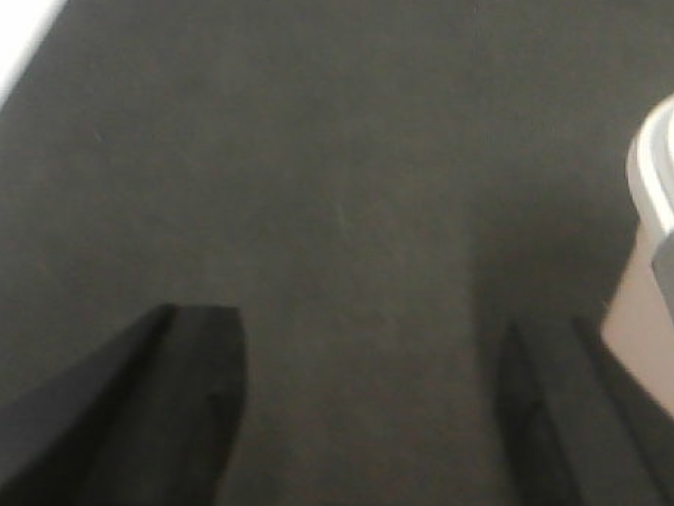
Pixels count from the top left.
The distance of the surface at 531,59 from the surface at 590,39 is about 60 mm.
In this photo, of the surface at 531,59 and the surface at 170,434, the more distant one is the surface at 531,59.
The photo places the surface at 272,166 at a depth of 462 mm.
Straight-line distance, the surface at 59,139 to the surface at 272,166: 138 mm.
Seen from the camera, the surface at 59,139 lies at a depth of 473 mm.
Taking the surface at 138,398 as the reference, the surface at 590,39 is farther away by 469 mm.
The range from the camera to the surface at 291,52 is 541 mm.
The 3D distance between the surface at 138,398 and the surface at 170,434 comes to 8 mm.
